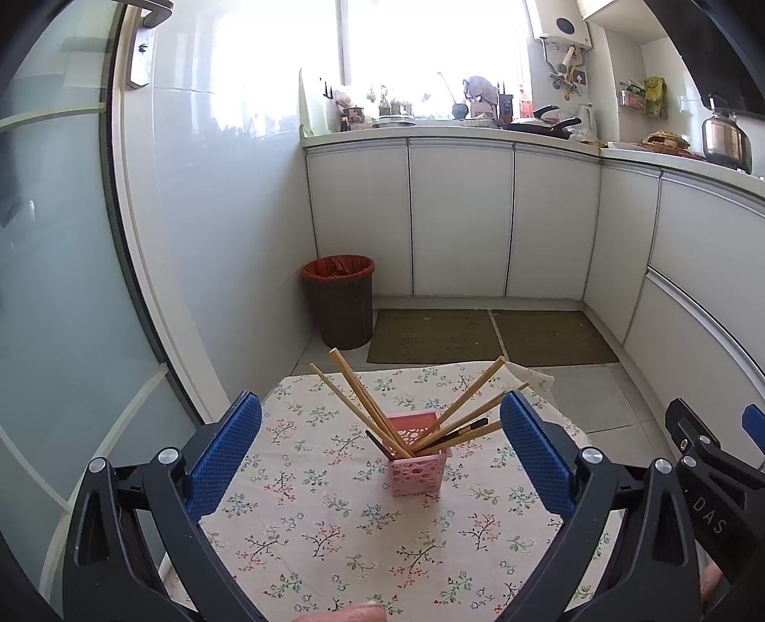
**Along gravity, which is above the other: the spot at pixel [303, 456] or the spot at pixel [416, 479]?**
The spot at pixel [416, 479]

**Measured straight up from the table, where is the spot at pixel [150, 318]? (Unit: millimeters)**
Around 258 mm

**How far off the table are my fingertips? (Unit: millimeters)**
Around 295 mm

